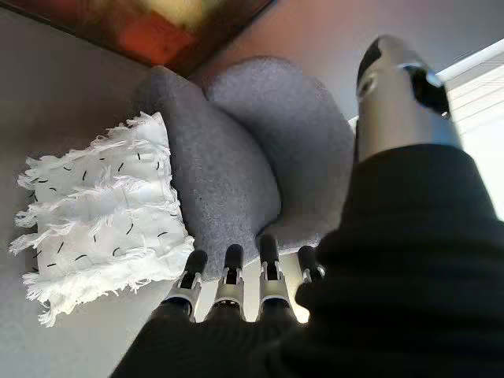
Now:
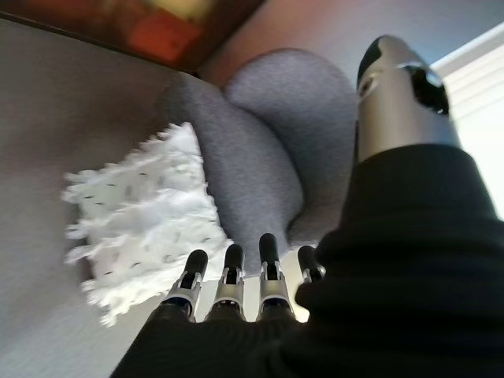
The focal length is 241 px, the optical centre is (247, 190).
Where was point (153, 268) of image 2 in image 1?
[101, 262]
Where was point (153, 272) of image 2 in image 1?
[101, 266]
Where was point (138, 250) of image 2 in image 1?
[86, 241]
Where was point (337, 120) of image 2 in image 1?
[318, 132]
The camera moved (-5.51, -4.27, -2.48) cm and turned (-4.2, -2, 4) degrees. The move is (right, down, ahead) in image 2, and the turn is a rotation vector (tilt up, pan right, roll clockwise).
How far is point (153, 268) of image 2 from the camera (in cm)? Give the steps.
Same point in image 1: (101, 262)
Lens distortion: small
Corrected for the turn = (101, 262) rotated by (4.2, 2, -4) degrees = (120, 251)
Parallax in x = 120 - 153 = -33 px
Pixels from centre = 120 - 247 = -127 px
Depth = (focal length * move right - pixels from centre * move ahead) / parallax = (241 * (-5.51) - (-127) * (-2.48)) / (-33) = (-1327.91 - 314.96) / (-33) = -1642.87 / (-33) = 49.8 cm
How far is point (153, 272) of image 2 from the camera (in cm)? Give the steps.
Same point in image 1: (101, 266)
Lens distortion: small
Corrected for the turn = (101, 266) rotated by (4.2, 2, -4) degrees = (120, 255)
Parallax in x = 120 - 153 = -33 px
Pixels from centre = 120 - 247 = -127 px
Depth = (focal length * move right - pixels from centre * move ahead) / parallax = (241 * (-5.51) - (-127) * (-2.48)) / (-33) = (-1327.91 - 314.96) / (-33) = -1642.87 / (-33) = 49.8 cm
